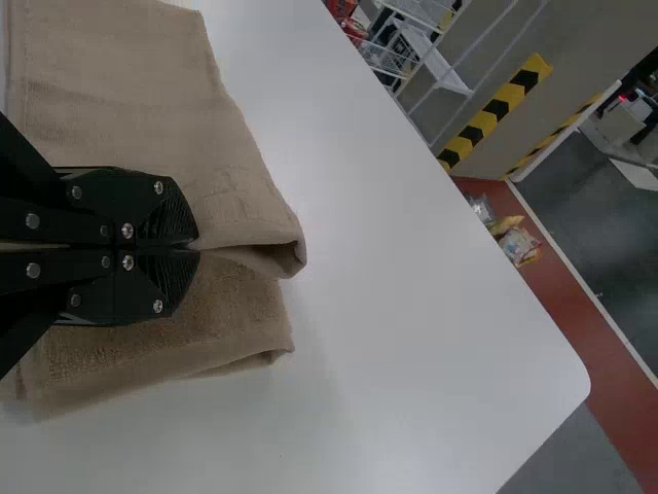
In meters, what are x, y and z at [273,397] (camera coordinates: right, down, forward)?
(-0.040, 0.103, 0.271)

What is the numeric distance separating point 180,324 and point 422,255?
280 mm

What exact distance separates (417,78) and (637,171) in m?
5.712

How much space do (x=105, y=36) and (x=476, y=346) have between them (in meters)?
0.463

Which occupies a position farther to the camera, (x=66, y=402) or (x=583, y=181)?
(x=583, y=181)

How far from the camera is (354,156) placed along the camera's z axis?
1.657 feet

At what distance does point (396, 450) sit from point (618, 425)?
89.75 inches

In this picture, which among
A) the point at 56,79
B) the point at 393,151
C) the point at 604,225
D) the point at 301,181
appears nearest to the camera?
the point at 56,79

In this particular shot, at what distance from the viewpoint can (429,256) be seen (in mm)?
460

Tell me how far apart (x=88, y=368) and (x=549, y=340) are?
1.572 ft

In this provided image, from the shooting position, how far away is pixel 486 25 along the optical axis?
2.151 m

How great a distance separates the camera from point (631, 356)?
249.0cm

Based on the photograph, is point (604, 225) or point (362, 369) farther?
point (604, 225)

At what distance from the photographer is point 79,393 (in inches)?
8.38

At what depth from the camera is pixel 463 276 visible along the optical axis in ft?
1.546

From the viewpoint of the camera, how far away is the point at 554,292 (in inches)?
96.77

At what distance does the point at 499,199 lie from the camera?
281.3 centimetres

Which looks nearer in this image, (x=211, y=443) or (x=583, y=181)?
(x=211, y=443)

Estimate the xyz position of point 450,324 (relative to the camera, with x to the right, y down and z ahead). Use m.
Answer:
(0.119, 0.082, 0.411)

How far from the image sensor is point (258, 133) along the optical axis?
0.434m

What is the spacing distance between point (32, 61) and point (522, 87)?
2234mm

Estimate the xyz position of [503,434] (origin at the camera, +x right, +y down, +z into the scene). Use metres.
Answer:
(0.151, 0.170, 0.358)

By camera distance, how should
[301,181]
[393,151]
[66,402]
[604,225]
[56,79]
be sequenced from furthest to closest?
[604,225] > [393,151] > [301,181] > [56,79] > [66,402]
